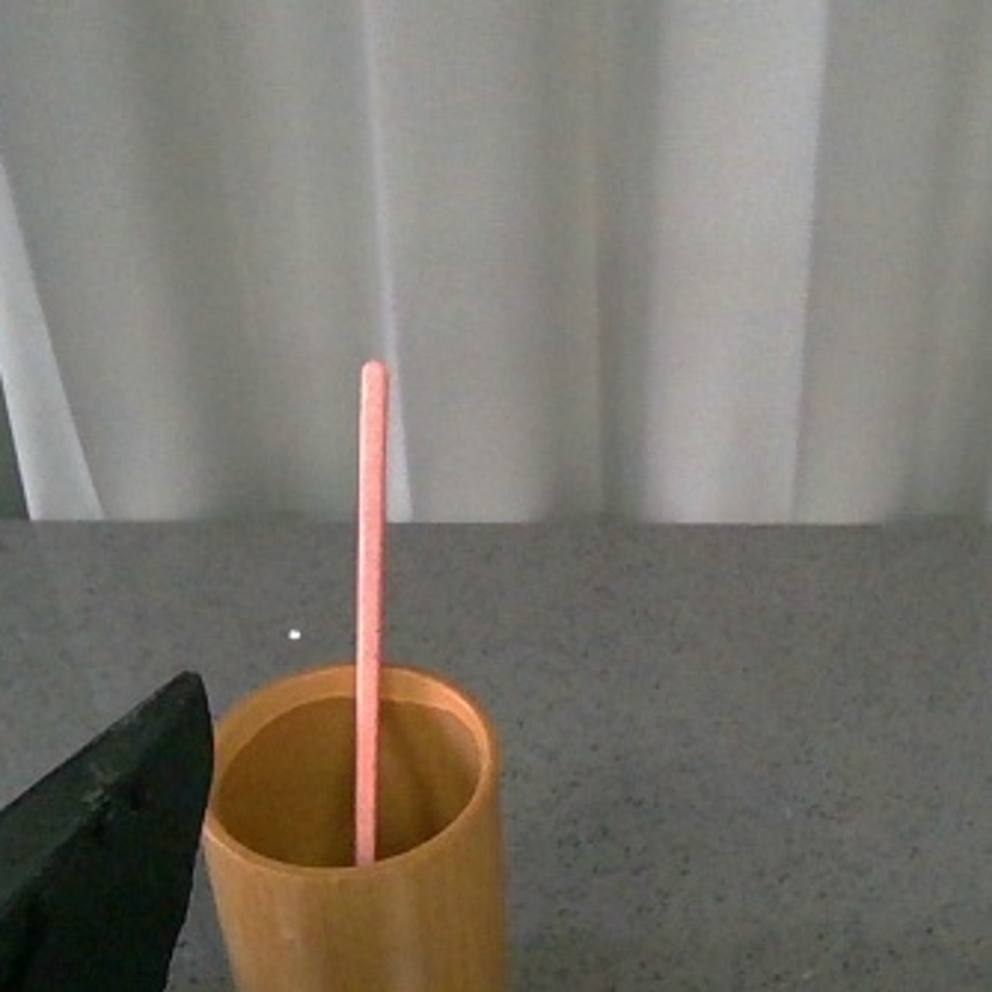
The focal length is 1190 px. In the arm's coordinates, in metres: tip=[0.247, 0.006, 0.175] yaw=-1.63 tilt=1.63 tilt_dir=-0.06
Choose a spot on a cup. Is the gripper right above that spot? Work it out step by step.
Cup: at (369, 969)
Where the gripper would land: below the image
Gap right in the image ≈ -0.065 m
Gap up in the image ≈ 0.130 m
Image right, in the arm's axes = (cos(yaw), sin(yaw)) = (cos(-1.63), sin(-1.63)) = (-0.059, -0.998)
Image up, in the arm's axes = (-sin(yaw), cos(yaw)) = (0.998, -0.059)
Move = gap right * image right + gap up * image up = -0.065 * (-0.059, -0.998) + 0.130 * (0.998, -0.059) = (0.134, 0.057) m
New position = tip + move = (0.247, 0.006) + (0.134, 0.057) = (0.381, 0.063) m
Length of the move = sqrt(0.134^2 + 0.057^2) = 0.146 m
Lined up (within 0.02 m)? 0.146 >= 0.02, so no
